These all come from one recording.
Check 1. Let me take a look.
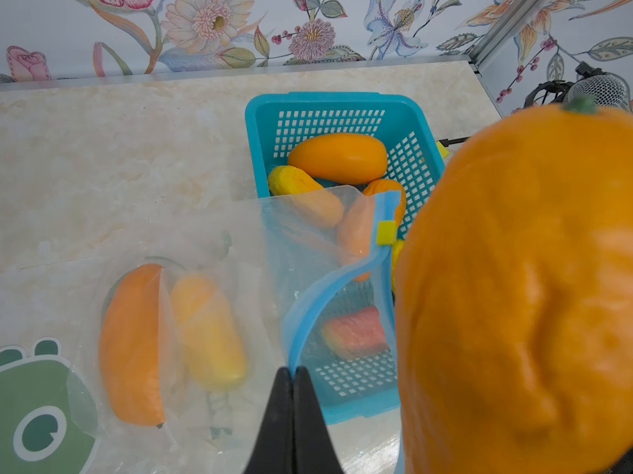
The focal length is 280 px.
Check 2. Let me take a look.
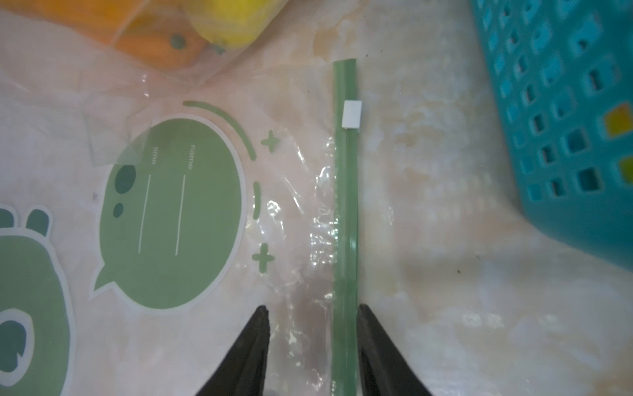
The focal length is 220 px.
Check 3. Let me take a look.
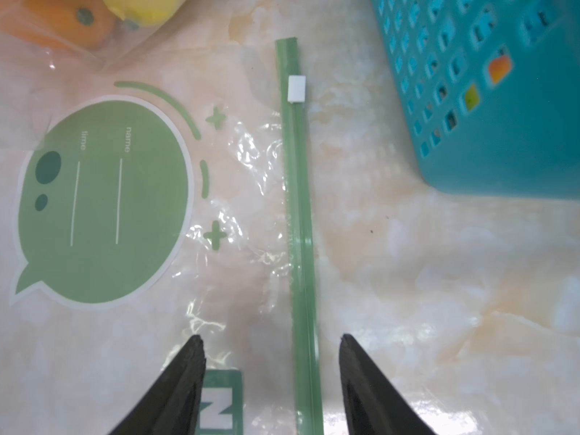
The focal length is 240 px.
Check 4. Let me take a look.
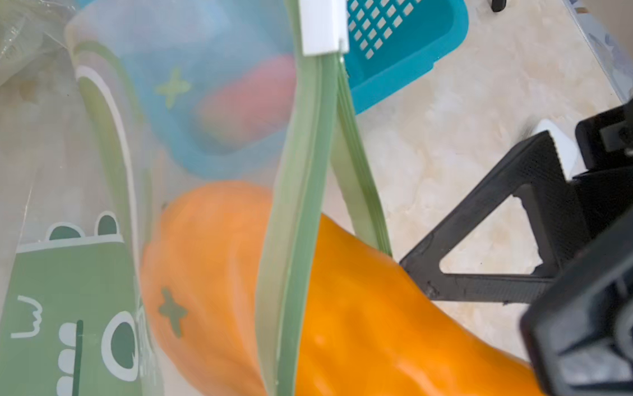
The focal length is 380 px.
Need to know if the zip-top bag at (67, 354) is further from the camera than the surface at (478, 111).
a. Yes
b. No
b
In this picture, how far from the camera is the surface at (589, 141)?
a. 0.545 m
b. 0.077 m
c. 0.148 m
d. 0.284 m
c
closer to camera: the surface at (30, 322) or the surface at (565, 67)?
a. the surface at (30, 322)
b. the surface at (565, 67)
a
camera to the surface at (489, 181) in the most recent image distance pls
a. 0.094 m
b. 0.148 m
b
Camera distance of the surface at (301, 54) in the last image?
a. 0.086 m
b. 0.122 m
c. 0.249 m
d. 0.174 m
a
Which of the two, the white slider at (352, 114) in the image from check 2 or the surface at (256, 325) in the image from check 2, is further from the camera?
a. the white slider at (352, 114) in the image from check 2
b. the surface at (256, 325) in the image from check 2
a
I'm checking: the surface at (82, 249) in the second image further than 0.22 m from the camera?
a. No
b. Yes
a
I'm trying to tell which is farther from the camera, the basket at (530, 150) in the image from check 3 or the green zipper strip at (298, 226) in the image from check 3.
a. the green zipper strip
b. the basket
a
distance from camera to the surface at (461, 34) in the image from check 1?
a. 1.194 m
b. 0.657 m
b
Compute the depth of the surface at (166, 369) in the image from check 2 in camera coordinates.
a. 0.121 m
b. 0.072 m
a
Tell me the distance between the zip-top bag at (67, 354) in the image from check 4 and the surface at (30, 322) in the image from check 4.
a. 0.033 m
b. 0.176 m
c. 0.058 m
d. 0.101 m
a
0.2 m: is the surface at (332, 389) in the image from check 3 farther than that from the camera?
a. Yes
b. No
b
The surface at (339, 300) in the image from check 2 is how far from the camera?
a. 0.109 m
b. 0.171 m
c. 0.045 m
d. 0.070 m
a
